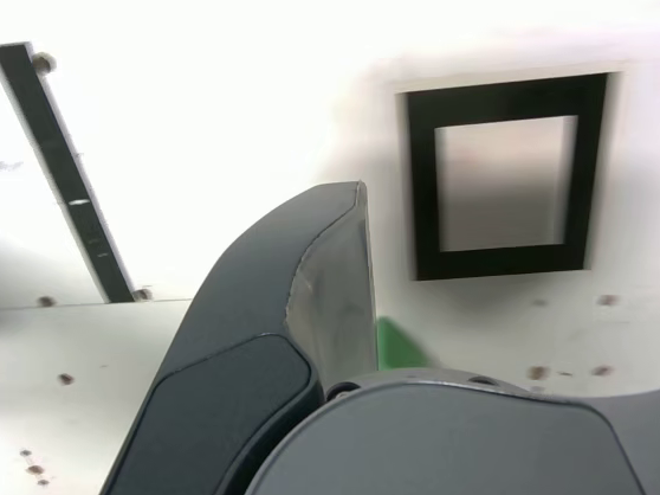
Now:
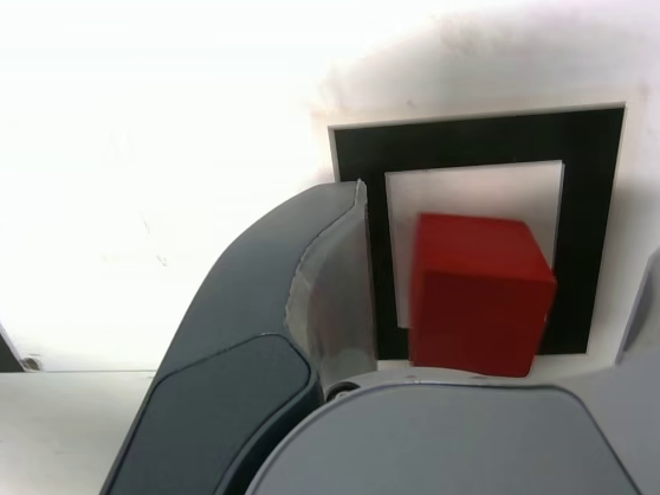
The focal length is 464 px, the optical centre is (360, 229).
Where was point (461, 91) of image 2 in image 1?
[496, 65]
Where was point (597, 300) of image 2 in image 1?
[593, 227]
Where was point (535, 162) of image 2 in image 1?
[548, 118]
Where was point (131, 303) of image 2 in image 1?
[226, 238]
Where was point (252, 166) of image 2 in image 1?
[336, 122]
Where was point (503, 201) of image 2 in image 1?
[524, 149]
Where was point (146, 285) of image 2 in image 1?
[240, 222]
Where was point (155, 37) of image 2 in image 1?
[272, 23]
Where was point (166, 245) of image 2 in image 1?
[261, 188]
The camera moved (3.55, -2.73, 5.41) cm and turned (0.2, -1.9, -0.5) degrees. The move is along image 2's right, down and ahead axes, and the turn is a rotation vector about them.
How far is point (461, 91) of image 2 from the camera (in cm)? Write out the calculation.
In image 1: (496, 65)
Lens distortion: small
With the camera's turn undone = (496, 65) rotated by (-0.2, 1.9, 0.5) degrees = (514, 66)
Shift in x = 514 − 461 = 53 px
Pixels from centre = 514 − 360 = 154 px
Depth = (focal length × move right − pixels from centre × move ahead) ÷ shift = (464 × 3.55 − 154 × 5.41) ÷ 53 = (1647.2 − 833.14) ÷ 53 = 814.06 ÷ 53 = 15.4 cm
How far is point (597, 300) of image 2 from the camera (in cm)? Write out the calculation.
In image 1: (593, 227)
Lens distortion: small
With the camera's turn undone = (593, 227) rotated by (-0.2, 1.9, 0.5) degrees = (613, 231)
Shift in y = 231 − 300 = -69 px
Pixels from centre = 231 − 229 = 2 px
Depth = (focal length × move down − pixels from centre × move ahead) ÷ shift = (464 × (-2.73) − 2 × 5.41) ÷ (-69) = (-1266.72 − 10.82) ÷ (-69) = -1277.54 ÷ (-69) = 18.5 cm
